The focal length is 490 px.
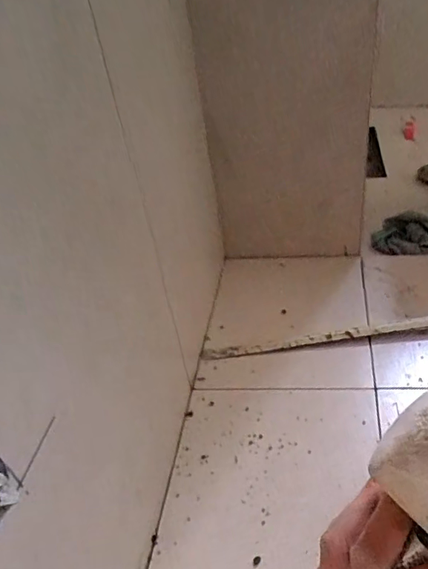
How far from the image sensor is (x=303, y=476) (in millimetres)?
486

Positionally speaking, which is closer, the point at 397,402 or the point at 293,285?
the point at 397,402

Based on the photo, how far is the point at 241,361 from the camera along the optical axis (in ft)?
2.094

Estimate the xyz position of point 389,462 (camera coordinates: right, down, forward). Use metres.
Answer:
(0.079, 0.081, 0.205)

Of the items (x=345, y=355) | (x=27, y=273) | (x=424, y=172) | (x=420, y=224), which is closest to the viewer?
(x=27, y=273)

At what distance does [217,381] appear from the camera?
2.029 feet

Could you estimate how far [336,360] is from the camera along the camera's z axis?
2.016 ft

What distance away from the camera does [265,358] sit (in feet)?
2.091

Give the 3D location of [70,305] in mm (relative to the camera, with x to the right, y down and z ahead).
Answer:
(-158, 29, 589)

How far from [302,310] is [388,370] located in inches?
6.62

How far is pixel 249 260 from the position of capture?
821 mm

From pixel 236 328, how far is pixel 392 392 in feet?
0.771

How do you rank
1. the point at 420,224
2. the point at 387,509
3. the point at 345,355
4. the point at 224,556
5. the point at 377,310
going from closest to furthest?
the point at 387,509
the point at 224,556
the point at 345,355
the point at 377,310
the point at 420,224

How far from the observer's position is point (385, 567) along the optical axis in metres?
0.226

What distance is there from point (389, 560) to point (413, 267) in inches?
23.97

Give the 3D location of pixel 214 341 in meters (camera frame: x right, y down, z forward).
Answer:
(0.002, 0.083, 0.681)

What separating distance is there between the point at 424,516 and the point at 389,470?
26 mm

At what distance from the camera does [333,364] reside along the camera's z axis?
60.9 cm

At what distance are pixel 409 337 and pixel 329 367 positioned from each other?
0.124 metres

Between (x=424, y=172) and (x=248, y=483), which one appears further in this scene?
(x=424, y=172)

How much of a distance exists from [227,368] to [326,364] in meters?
0.128

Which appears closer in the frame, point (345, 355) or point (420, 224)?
point (345, 355)

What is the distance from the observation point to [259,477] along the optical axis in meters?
0.494
